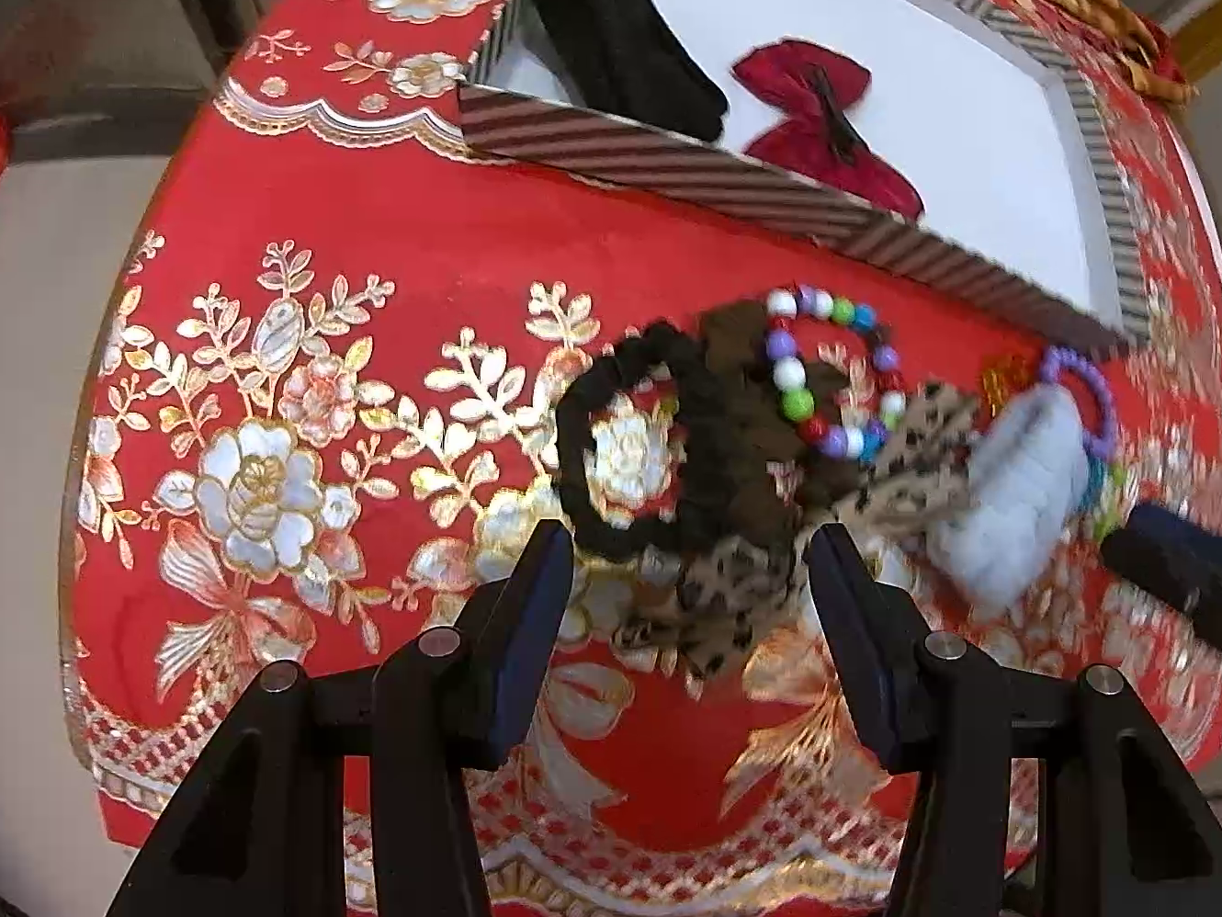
Does the black scrunchie measure less than 30 mm in width? Answer in JSON.
Answer:
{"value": false}
Relative to the photo, should the black scrunchie be pushed down or up so it arrives at the dark red bow? Answer in JSON.
Answer:
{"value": "up"}
which way would the dark red bow have to go, left or right, to be in the middle of the frame horizontally? Answer in JSON.
Answer:
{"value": "left"}
